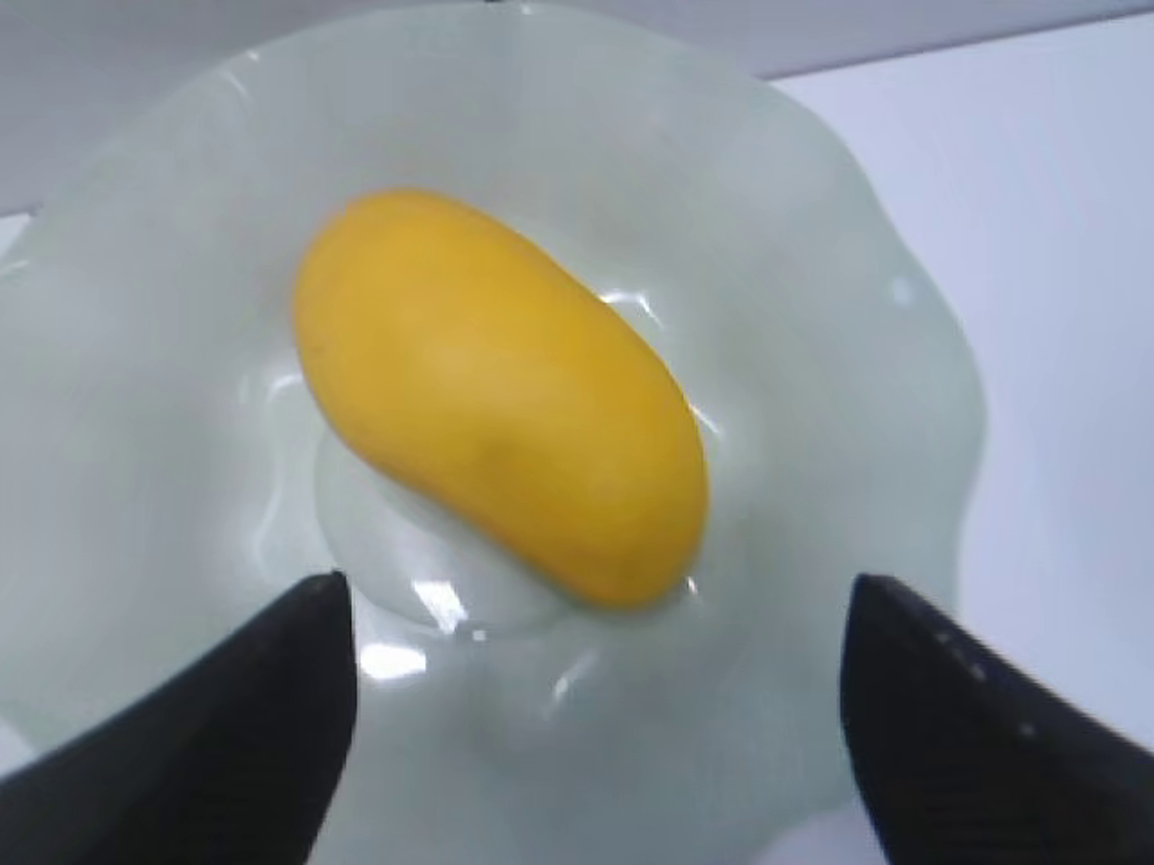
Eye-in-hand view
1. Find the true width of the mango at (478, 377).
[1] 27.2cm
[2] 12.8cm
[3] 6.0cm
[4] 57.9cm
3
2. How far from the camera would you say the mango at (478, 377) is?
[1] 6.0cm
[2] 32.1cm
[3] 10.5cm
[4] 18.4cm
4
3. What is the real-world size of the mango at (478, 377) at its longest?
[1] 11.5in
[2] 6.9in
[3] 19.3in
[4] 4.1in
4
